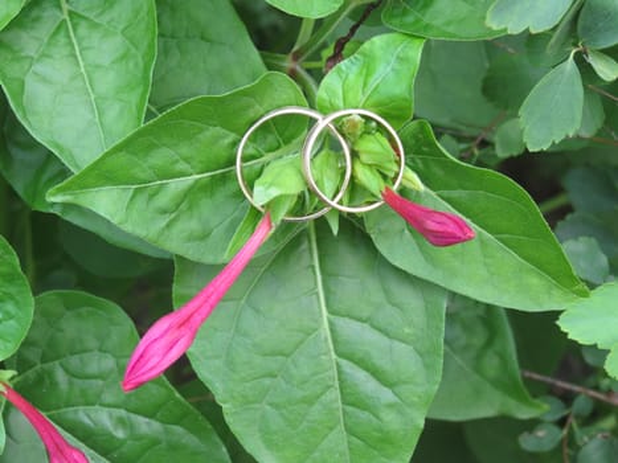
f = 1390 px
I'd like the distance from the camera to the interlocking gold ring at [305, 155].
A: 10.6 inches
B: 18.1 inches
Answer: A
I'd like the distance from the camera to the wedding ring pair at [309, 155].
A: 10.7 inches
B: 19.3 inches
Answer: A
I'd like the distance from the camera to the pink flower at [187, 318].
A: 10.1 inches
B: 4.7 inches
Answer: A
I'd like the distance from the camera to the surface at [543, 136].
A: 6.8 inches
B: 11.4 inches
Answer: B
I'd like the distance from the camera to the surface at [82, 217].
A: 27.3 inches
B: 130.2 inches
C: 12.5 inches
D: 59.6 inches
Answer: C
I'd like the distance from the camera to the surface at [135, 171].
A: 10.7 inches
B: 18.1 inches
C: 6.3 inches
Answer: A
